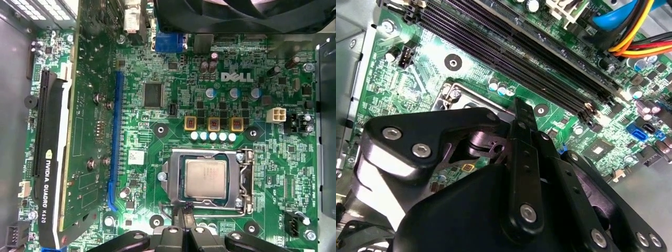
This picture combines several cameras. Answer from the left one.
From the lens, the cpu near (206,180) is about 16.2 cm away.
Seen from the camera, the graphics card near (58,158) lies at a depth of 10.5 cm.
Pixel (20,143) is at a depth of 17.9 cm.
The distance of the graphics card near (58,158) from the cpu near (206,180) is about 10.6 cm.
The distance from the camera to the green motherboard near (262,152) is 16.7 cm.
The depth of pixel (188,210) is 15.2 cm.
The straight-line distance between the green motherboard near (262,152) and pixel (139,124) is 10.3 cm.
